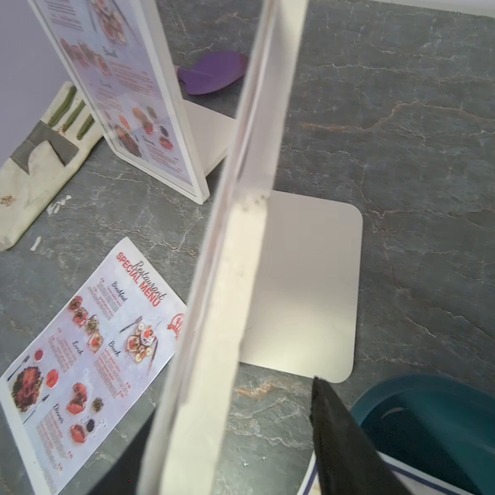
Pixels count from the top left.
the purple trowel L/R: left
fingertip distance (the menu holder at (170,136)): 221mm
depth to the purple trowel: 371mm
